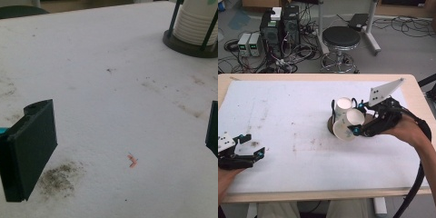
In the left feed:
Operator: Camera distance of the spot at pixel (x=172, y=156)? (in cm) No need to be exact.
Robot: 16 centimetres
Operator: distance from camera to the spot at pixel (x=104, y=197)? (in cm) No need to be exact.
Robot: 13 centimetres
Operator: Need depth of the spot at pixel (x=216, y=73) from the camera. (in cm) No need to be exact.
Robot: 28 centimetres
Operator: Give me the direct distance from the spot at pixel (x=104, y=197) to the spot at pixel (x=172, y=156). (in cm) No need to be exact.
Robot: 6 centimetres
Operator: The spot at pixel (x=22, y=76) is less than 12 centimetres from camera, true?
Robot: No
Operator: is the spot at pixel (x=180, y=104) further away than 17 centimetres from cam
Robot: Yes
